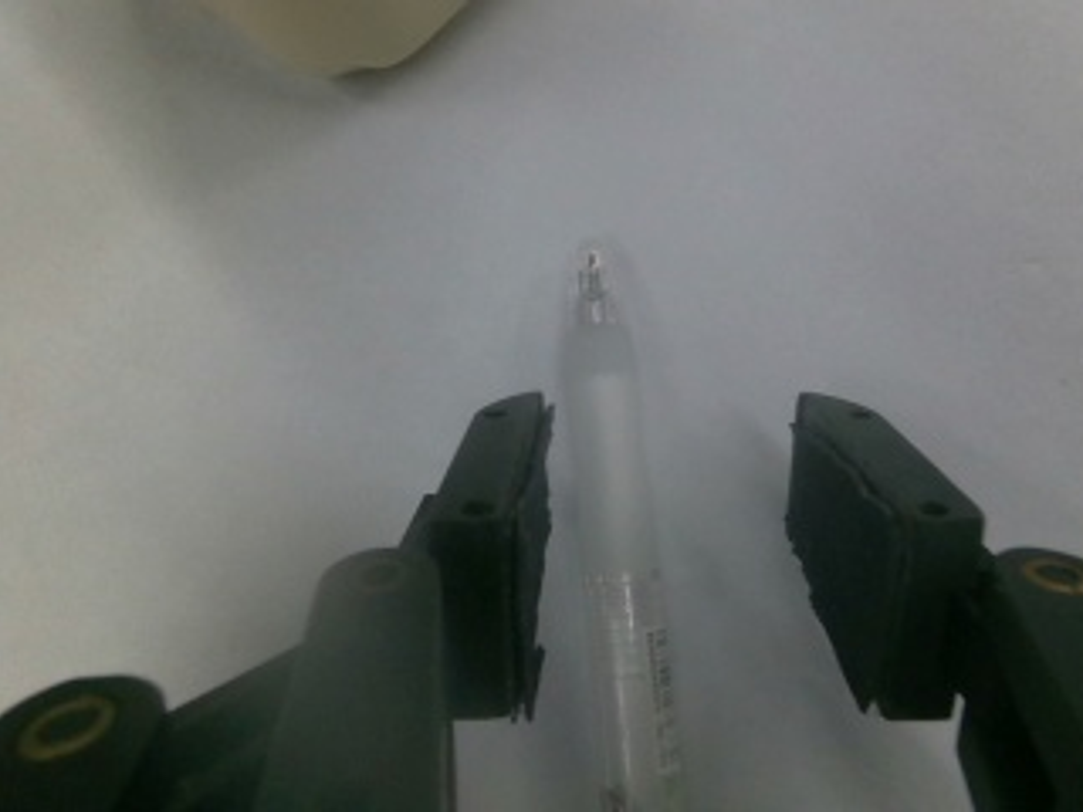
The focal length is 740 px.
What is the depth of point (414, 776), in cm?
4.8
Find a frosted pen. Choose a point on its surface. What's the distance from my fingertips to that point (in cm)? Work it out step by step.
Where the fingertips would meet: at (662, 447), depth ≈ 11.2 cm
Frosted pen: at (637, 735), depth ≈ 11.2 cm
Ahead = object depth - fingertip depth = 11.2 - 11.2 = 0.0 cm
Right of the fingertips ≈ -0.4 cm
Down from the fingertips ≈ 4.4 cm
Straight-line distance = √(ahead² + right² + down²) = √(0.0² + (-0.4)² + 4.4²) = 4.4 cm
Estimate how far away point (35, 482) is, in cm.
12.4
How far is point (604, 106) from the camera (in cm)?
13.4
